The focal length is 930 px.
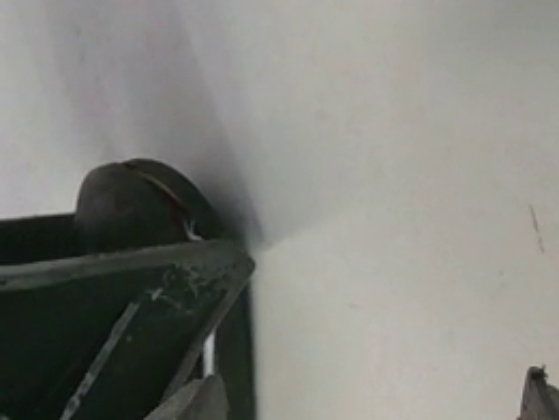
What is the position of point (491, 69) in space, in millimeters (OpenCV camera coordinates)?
(41, -27, 178)

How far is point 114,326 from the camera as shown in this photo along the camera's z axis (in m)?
0.25

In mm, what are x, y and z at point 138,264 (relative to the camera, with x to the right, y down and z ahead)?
(-36, 15, 249)

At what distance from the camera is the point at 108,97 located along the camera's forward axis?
1.151 feet

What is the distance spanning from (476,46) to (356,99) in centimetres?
4.5

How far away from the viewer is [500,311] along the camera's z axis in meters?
0.19

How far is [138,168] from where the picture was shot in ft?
0.97

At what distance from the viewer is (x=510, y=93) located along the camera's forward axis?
17.5 cm

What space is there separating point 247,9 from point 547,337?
0.12 m

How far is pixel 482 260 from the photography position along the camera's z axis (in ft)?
0.64

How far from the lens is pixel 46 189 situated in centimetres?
45.1

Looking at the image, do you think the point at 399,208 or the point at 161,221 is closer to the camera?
the point at 399,208

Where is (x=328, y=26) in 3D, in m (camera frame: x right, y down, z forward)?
(0.012, -0.042, 0.220)

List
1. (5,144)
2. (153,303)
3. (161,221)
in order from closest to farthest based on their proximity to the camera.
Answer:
(153,303)
(161,221)
(5,144)

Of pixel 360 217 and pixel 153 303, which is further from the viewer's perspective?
pixel 153 303

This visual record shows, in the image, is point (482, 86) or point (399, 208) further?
point (399, 208)

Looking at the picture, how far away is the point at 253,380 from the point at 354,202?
10.4 centimetres

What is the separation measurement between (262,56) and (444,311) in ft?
0.28

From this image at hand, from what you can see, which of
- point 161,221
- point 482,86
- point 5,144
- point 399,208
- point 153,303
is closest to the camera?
point 482,86

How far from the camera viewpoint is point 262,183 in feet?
0.88

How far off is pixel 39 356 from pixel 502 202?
124mm

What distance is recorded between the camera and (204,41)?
10.85 inches

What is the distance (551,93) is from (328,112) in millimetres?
74
